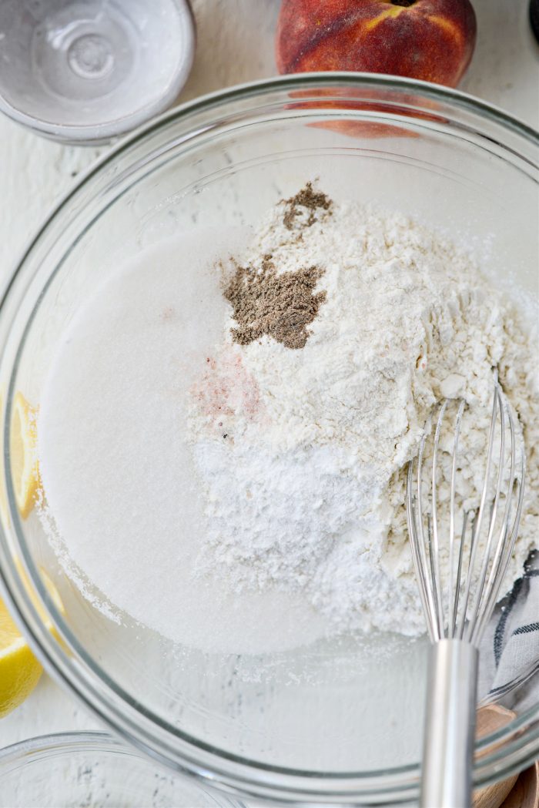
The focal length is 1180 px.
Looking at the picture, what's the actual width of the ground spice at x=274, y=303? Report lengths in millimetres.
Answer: 35 millimetres
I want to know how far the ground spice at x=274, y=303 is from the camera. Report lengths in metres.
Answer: 0.448 metres
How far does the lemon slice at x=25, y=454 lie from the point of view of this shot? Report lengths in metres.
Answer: 0.466 metres
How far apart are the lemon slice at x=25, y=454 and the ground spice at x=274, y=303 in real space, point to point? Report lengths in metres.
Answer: 0.115 metres
